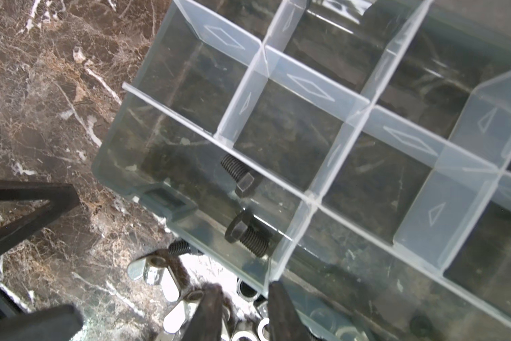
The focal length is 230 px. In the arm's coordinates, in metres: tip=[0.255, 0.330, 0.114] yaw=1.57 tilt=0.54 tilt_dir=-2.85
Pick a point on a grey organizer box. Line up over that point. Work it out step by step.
Grey organizer box: at (242, 86)
Spot straight below the gripper: (261, 239)
Offset right in the picture ≈ -0.008 m
Offset up in the picture ≈ 0.098 m
Picture right, in the arm's axes = (cos(yaw), sin(yaw)) = (cos(1.57), sin(1.57)) = (0.001, 1.000)
Picture up, in the arm's axes = (-sin(yaw), cos(yaw)) = (-1.000, 0.001)
Move = offset right * picture right + offset up * picture up = -0.008 * (0.001, 1.000) + 0.098 * (-1.000, 0.001) = (-0.098, -0.008) m
New position = tip + move = (0.255, 0.330) + (-0.098, -0.008) = (0.157, 0.322) m
Length of the move = sqrt((-0.098)^2 + (-0.008)^2) = 0.098 m
Lined up already (within 0.02 m)? 0.098 >= 0.02, so no
